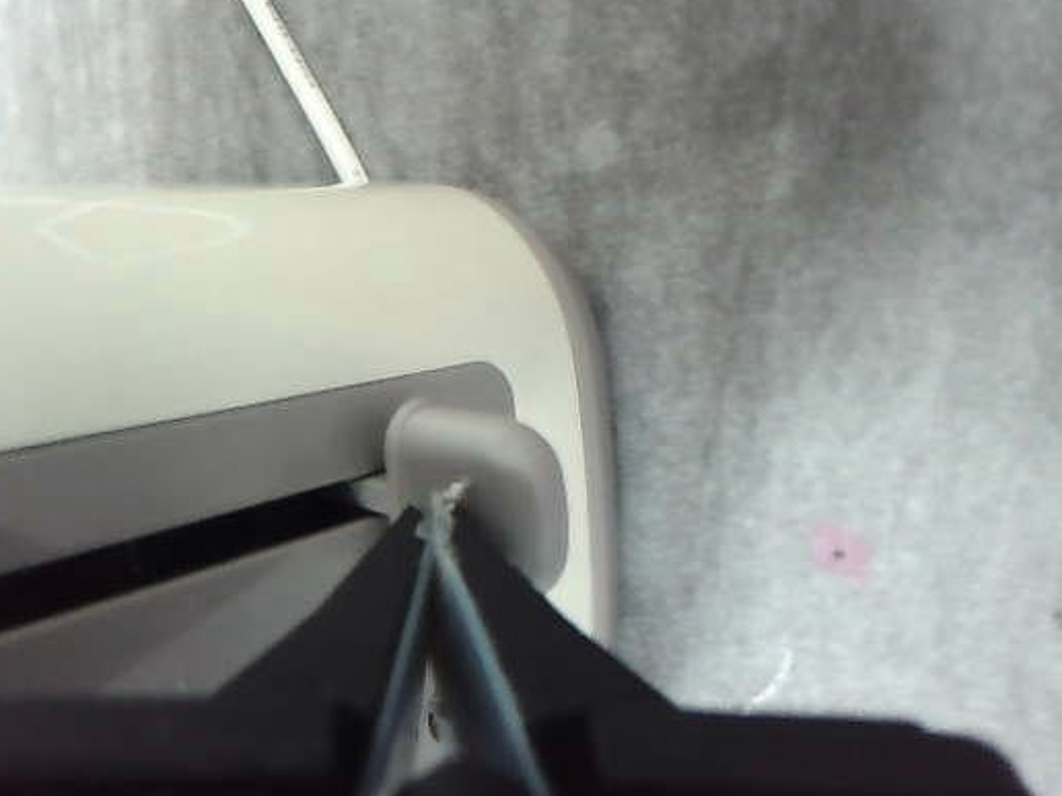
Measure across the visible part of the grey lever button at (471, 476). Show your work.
Physical size: about 3.2 cm
Edge pixels: (386, 433), (564, 524)
Apparent size = sqrt((564 - 386)^2 + (524 - 433)^2) = 200 px
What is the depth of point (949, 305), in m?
0.155
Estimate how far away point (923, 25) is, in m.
0.153
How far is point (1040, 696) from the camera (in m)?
0.152
